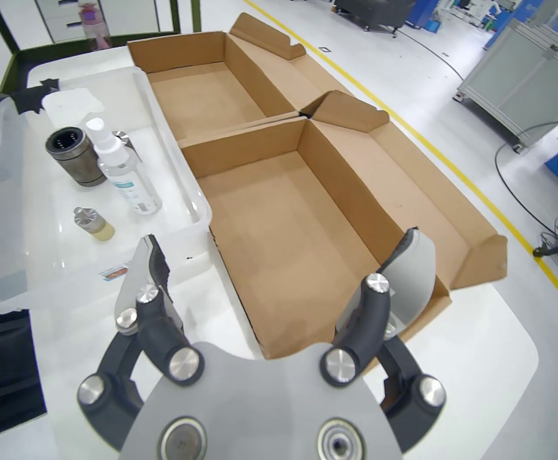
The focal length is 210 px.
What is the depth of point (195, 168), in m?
0.320
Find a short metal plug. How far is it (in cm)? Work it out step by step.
Pixel: (93, 221)
Endpoints: (75, 208), (109, 239)
Span in the image = √((109 - 75)² + (239 - 208)²) = 46 px
Actual span ≈ 5.5 cm
Depth = focal length · actual span / span in the image = 210 · 5.5 / 46 = 25.1 cm
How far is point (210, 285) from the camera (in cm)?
27.2
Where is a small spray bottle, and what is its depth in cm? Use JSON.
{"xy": [123, 174], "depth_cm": 22.5}
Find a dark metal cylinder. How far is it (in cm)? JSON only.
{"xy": [72, 155], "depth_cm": 25.9}
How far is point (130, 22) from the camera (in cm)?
137.4
